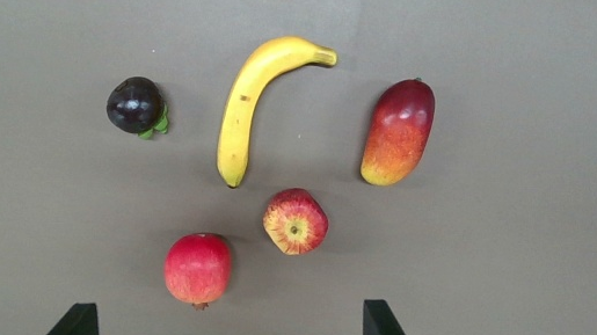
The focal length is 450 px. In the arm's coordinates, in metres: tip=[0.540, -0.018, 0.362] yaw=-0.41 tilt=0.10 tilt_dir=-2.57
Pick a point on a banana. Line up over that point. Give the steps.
Banana: pixel (277, 56)
Spot straight below the gripper: (270, 142)
Offset right in the picture ≈ 0.010 m
Offset up in the picture ≈ 0.098 m
Picture right, in the arm's axes = (cos(yaw), sin(yaw)) = (cos(-0.41), sin(-0.41)) = (0.917, -0.399)
Picture up, in the arm's axes = (-sin(yaw), cos(yaw)) = (0.399, 0.917)
Move = offset right · picture right + offset up · picture up = 0.010 · (0.917, -0.399) + 0.098 · (0.399, 0.917) = (0.048, 0.086) m
Target = tip + move = (0.540, -0.018) + (0.048, 0.086) = (0.588, 0.068) m
Distance to move = √(0.048² + 0.086²) = 0.098 m
Lined up before the move (within 0.02 m)? 0.098 ≥ 0.02, so no
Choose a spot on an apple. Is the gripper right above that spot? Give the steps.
Apple: pixel (296, 223)
Spot straight below the gripper: (270, 142)
Offset right in the picture ≈ 0.029 m
Offset up in the picture ≈ -0.077 m
Picture right, in the arm's axes = (cos(yaw), sin(yaw)) = (cos(-0.41), sin(-0.41)) = (0.917, -0.399)
Picture up, in the arm's axes = (-sin(yaw), cos(yaw)) = (0.399, 0.917)
Move = offset right · picture right + offset up · picture up = 0.029 · (0.917, -0.399) + (-0.077) · (0.399, 0.917) = (-0.004, -0.082) m
Target = tip + move = (0.540, -0.018) + (-0.004, -0.082) = (0.536, -0.100) m
Distance to move = √((-0.004)² + (-0.082)²) = 0.082 m
Lined up (within 0.02 m)? 0.082 ≥ 0.02, so no
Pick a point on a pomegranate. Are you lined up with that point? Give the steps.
Pomegranate: pixel (197, 261)
Spot straight below the gripper: (270, 142)
Offset right in the picture ≈ -0.078 m
Offset up in the picture ≈ -0.119 m
Picture right, in the arm's axes = (cos(yaw), sin(yaw)) = (cos(-0.41), sin(-0.41)) = (0.917, -0.399)
Picture up, in the arm's axes = (-sin(yaw), cos(yaw)) = (0.399, 0.917)
Move = offset right · picture right + offset up · picture up = -0.078 · (0.917, -0.399) + (-0.119) · (0.399, 0.917) = (-0.119, -0.078) m
Target = tip + move = (0.540, -0.018) + (-0.119, -0.078) = (0.421, -0.096) m
Distance to move = √((-0.119)² + (-0.078)²) = 0.142 m
Lined up (within 0.02 m)? 0.142 ≥ 0.02, so no
